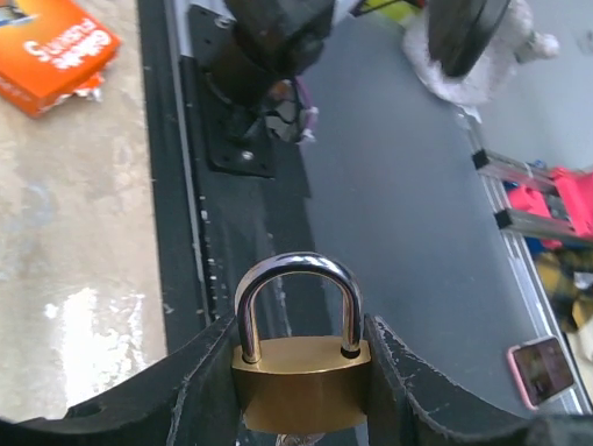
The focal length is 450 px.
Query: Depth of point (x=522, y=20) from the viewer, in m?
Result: Somewhere near 0.636 meters.
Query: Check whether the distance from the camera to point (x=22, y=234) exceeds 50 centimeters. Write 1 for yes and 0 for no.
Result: 0
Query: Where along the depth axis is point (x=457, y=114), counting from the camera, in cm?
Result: Maybe 80.8 centimeters.
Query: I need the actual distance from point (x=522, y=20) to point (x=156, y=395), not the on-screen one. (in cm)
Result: Roughly 72.9 centimeters in a straight line.
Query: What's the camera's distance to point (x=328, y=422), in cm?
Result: Somewhere near 11.7 centimeters.
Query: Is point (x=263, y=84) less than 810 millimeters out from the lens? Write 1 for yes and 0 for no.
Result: 1
